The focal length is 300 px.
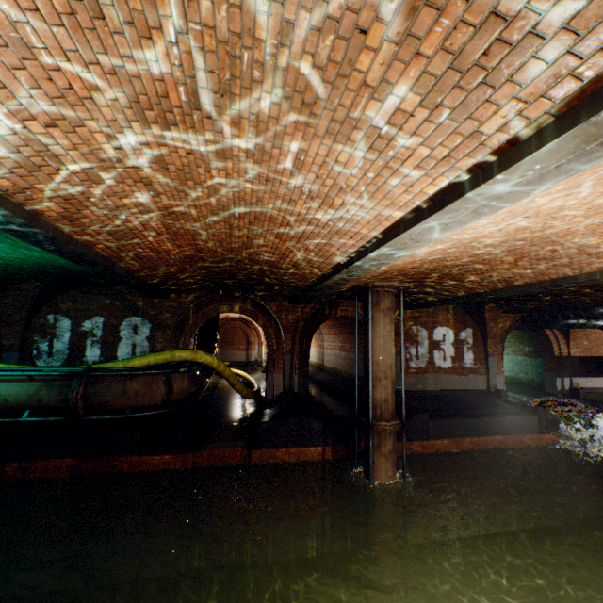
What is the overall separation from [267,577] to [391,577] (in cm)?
382

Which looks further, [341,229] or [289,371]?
[289,371]

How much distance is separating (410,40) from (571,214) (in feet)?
13.1

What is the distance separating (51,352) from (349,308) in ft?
38.5

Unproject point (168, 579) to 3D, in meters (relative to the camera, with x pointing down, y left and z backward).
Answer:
(8.29, 3.97, -8.98)

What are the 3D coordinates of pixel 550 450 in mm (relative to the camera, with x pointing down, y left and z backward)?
(6172, -10300, -12461)

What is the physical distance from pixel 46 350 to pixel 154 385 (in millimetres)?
6053

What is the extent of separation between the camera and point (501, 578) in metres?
10.1

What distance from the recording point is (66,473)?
29.2 feet

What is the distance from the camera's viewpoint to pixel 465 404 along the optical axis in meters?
13.5

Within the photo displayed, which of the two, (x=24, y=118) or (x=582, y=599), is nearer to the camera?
(x=24, y=118)

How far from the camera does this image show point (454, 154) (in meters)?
2.45

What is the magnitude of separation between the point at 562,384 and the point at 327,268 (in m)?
16.7

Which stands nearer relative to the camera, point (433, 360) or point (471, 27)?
point (471, 27)

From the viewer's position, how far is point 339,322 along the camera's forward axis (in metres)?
19.2

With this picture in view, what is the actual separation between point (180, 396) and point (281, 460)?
4064 mm

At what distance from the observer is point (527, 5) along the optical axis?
1435 mm

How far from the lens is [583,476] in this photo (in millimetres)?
12883

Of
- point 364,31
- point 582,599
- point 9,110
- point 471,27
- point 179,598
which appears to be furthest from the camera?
point 582,599

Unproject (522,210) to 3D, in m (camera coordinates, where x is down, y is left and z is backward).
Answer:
(-1.15, -2.80, -3.82)

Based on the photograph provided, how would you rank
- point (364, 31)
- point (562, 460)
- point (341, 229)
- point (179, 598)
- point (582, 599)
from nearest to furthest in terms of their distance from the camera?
point (364, 31)
point (341, 229)
point (179, 598)
point (582, 599)
point (562, 460)

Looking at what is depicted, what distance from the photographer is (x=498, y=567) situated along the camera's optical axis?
10438 mm

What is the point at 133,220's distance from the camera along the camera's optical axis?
4402mm
